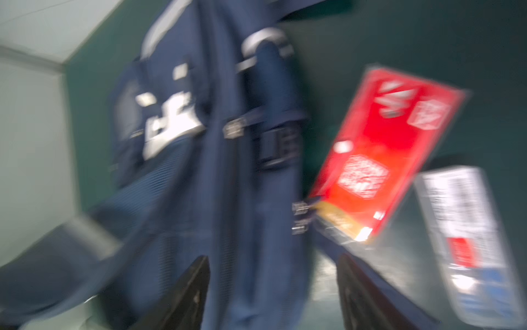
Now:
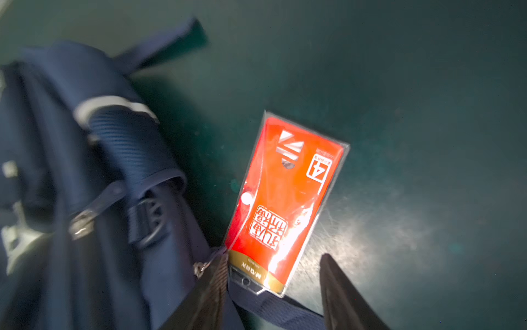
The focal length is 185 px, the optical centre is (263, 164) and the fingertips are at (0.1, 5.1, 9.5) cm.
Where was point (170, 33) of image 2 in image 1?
out of view
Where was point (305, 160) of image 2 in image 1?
[410, 108]
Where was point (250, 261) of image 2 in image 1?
[336, 211]
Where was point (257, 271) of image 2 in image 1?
[344, 220]
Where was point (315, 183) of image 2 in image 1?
[420, 131]
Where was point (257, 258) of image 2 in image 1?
[345, 207]
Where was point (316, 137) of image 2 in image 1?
[426, 85]
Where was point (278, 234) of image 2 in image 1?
[371, 183]
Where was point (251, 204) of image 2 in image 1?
[344, 153]
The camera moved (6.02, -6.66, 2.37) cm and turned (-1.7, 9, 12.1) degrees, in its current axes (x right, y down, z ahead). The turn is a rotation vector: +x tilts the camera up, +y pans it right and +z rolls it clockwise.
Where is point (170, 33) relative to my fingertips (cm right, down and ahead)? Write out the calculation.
Same point in image 1: out of view, so can't triangulate
Estimated depth ≈ 20.1 cm
Right of the camera ≈ -10.1 cm
Down from the camera ≈ -13.2 cm
Offset = (right, down, depth) − fingertips = (-10.1, -13.2, 20.1) − (0.1, 5.1, 9.5) = (-10.2, -18.3, 10.6) cm
Is that point where the fingertips would close? no
